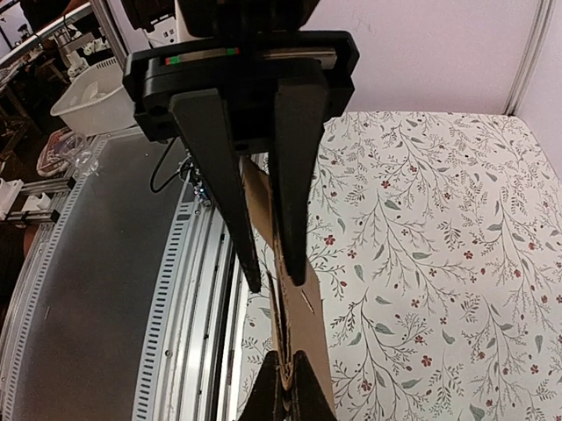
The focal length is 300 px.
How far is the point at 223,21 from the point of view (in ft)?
0.359

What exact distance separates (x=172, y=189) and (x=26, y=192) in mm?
571

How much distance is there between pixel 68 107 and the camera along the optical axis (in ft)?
2.540

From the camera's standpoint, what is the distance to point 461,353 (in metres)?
0.358

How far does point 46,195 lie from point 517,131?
52.25 inches

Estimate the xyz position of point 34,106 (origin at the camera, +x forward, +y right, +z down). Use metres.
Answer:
(2.464, -2.826, -1.167)

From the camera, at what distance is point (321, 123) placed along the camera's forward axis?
10.9cm

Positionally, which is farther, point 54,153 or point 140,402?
point 54,153

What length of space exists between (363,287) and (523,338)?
29.7 centimetres

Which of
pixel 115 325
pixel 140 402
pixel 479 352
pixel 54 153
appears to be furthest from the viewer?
pixel 54 153

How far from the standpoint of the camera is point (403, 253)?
1.544 ft

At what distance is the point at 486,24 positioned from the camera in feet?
1.604

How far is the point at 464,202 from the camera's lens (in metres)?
0.506

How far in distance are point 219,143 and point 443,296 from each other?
17.67 inches

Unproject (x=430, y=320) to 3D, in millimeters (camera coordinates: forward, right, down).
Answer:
(399, 227, 172)

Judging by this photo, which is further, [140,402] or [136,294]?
[136,294]

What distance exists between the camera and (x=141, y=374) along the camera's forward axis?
1.326 feet

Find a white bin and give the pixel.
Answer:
[89,100]
